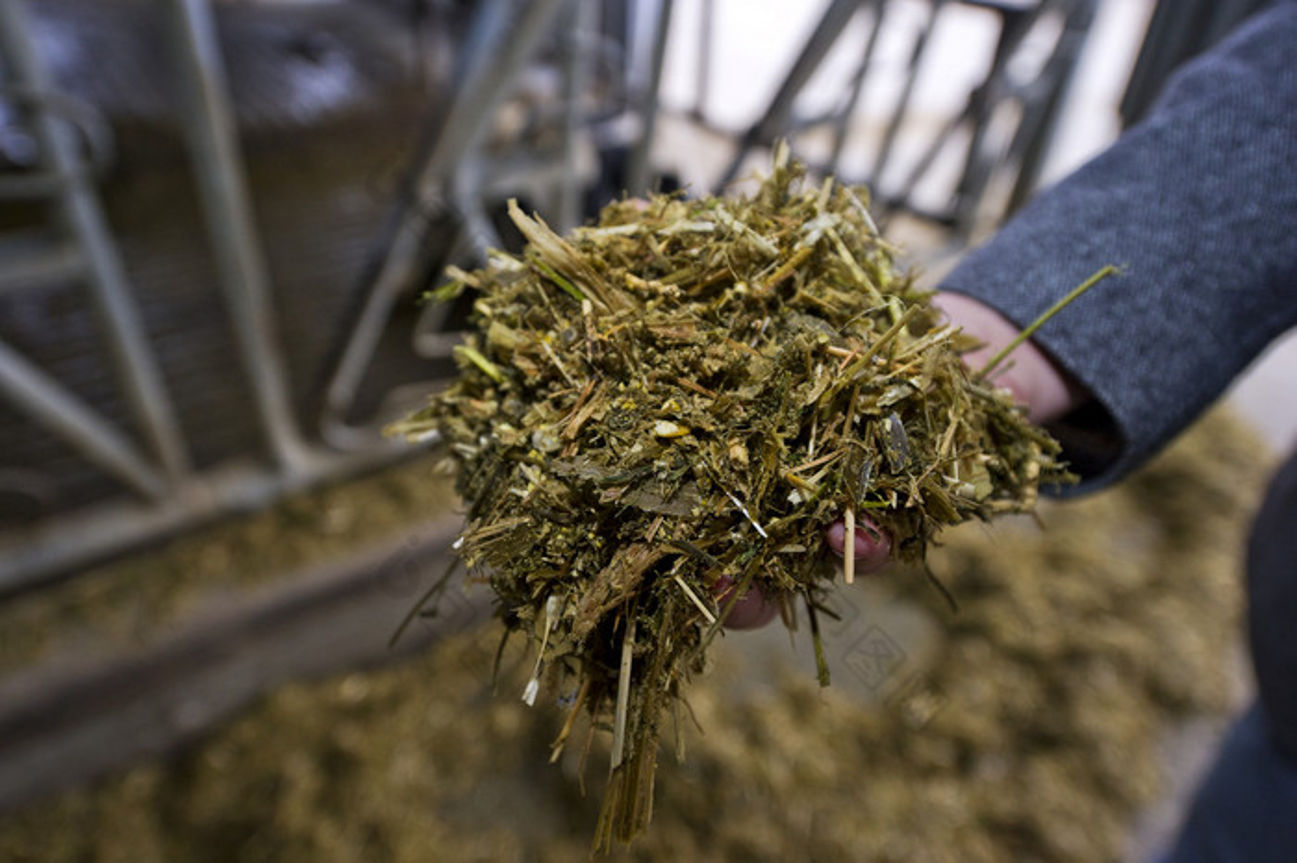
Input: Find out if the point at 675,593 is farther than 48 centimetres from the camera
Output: No.
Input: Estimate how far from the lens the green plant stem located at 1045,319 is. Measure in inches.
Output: 11.4 inches.
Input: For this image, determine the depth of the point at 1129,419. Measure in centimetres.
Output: 30.2 centimetres.
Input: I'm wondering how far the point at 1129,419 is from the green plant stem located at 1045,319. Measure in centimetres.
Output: 4.4 centimetres.
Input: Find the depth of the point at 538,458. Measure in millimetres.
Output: 238 millimetres.
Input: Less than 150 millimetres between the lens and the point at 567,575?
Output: No.
